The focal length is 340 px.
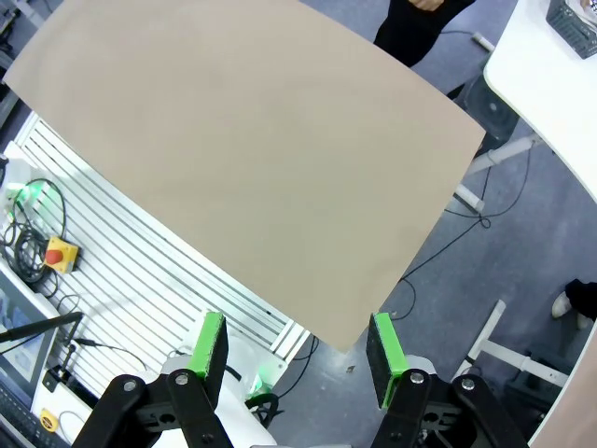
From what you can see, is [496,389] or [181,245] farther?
[496,389]

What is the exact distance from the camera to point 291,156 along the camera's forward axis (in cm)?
65.9

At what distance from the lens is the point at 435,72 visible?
1620mm

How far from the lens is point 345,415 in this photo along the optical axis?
1513 millimetres

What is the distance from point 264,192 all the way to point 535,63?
0.856 m

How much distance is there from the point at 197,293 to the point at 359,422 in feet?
4.071

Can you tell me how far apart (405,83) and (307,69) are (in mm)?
221

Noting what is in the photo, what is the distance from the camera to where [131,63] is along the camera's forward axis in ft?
2.142

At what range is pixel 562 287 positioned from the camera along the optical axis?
1.592 m

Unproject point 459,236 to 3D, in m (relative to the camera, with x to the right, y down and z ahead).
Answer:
(0.811, 0.026, 1.585)

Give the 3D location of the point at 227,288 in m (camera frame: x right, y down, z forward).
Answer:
(-0.171, 0.135, 0.775)

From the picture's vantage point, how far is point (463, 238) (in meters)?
1.585

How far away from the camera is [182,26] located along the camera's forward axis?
0.663 meters

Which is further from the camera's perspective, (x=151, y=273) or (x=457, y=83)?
(x=457, y=83)

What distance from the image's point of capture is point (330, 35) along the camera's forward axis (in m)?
0.680

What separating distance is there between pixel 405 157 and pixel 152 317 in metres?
0.696

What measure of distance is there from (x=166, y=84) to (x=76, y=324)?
0.626 metres

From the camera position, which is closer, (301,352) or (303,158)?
(303,158)

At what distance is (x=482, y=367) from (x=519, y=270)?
57.0 cm

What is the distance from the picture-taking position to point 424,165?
2.208 feet

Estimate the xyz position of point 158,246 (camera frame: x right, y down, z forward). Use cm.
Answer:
(-34.4, 3.8, 77.1)
